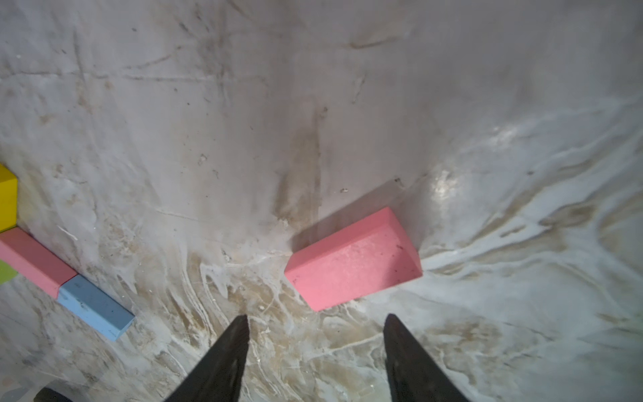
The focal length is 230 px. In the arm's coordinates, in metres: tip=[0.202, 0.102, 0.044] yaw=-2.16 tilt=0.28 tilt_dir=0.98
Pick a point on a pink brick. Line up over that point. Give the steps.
Pink brick: pixel (365, 258)
Going straight down, the gripper lands at: (329, 290)
Error right in the image ≈ 0.016 m
Error up in the image ≈ 0.021 m
Image right, in the arm's axes = (cos(yaw), sin(yaw)) = (cos(-2.16), sin(-2.16)) = (-0.556, -0.831)
Image up, in the arm's axes = (-sin(yaw), cos(yaw)) = (0.831, -0.556)
Move = error right · image right + error up · image up = 0.016 · (-0.556, -0.831) + 0.021 · (0.831, -0.556) = (0.009, -0.025) m
Target = tip + move = (0.202, 0.102) + (0.009, -0.025) = (0.211, 0.077) m
Length of the move = √(0.009² + (-0.025)²) = 0.027 m
Lined up already (within 0.02 m)? 0.027 ≥ 0.02, so no
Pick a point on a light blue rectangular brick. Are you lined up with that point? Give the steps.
Light blue rectangular brick: pixel (85, 300)
Going straight down, the gripper lands at: (329, 290)
Error right in the image ≈ -0.215 m
Error up in the image ≈ -0.075 m
Image right, in the arm's axes = (cos(yaw), sin(yaw)) = (cos(-2.16), sin(-2.16)) = (-0.556, -0.831)
Image up, in the arm's axes = (-sin(yaw), cos(yaw)) = (0.831, -0.556)
Move = error right · image right + error up · image up = -0.215 · (-0.556, -0.831) + (-0.075) · (0.831, -0.556) = (0.057, 0.220) m
Target = tip + move = (0.202, 0.102) + (0.057, 0.220) = (0.259, 0.322) m
Length of the move = √(0.057² + 0.220²) = 0.227 m
Lined up (within 0.02 m)? 0.227 ≥ 0.02, so no
